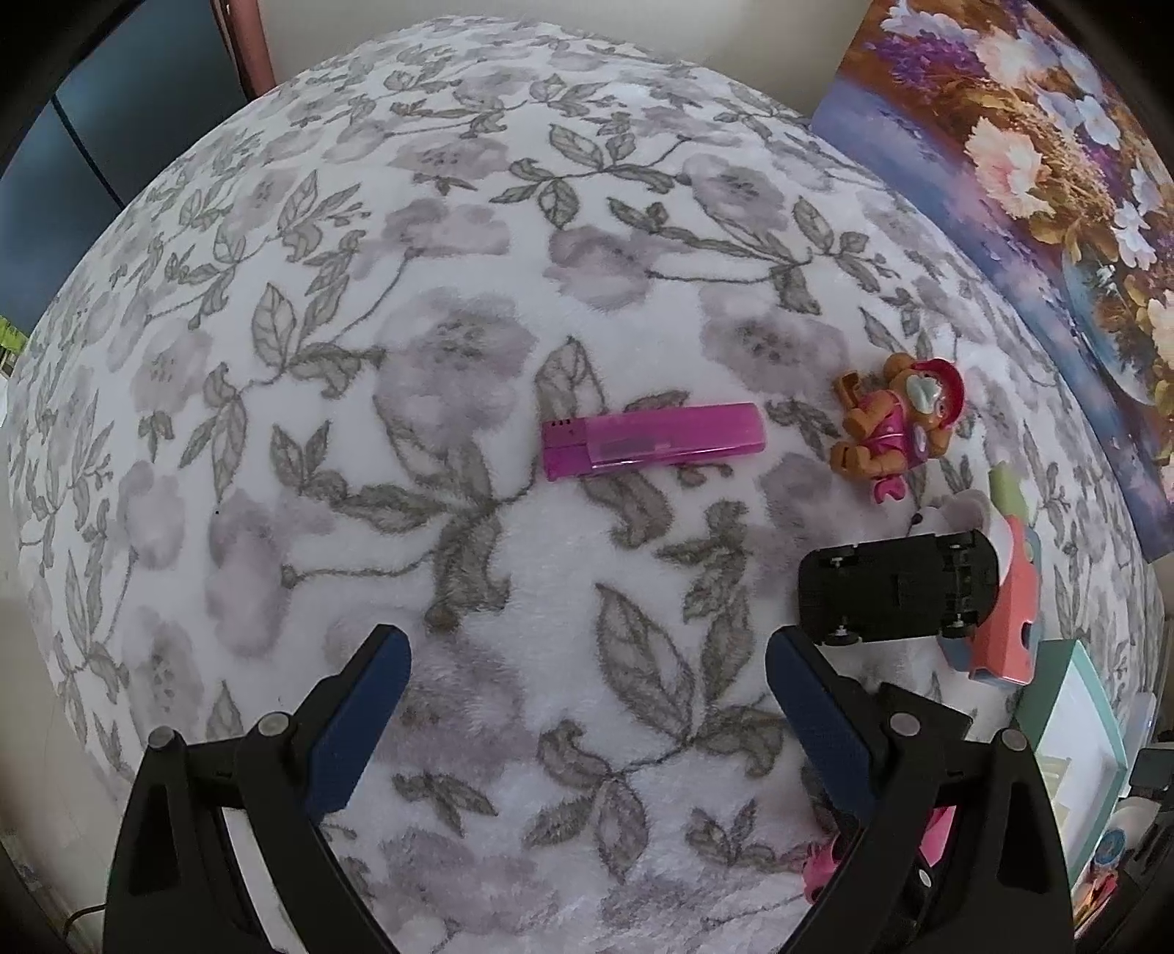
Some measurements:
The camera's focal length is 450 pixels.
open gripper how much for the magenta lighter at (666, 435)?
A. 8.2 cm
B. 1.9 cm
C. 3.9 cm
B
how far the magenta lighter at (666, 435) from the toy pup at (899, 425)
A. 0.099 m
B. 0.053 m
A
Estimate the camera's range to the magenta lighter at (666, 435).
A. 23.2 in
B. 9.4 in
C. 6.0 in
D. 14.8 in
C
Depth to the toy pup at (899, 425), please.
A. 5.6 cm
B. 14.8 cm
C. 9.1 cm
B
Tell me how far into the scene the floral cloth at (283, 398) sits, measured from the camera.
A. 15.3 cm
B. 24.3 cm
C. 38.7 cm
A
